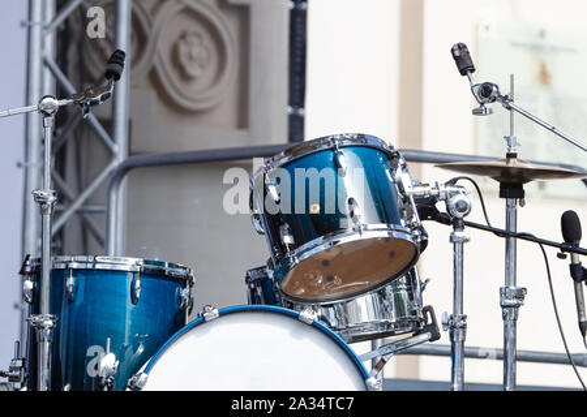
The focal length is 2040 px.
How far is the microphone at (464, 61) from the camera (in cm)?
587.5
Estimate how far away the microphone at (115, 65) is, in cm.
578.9
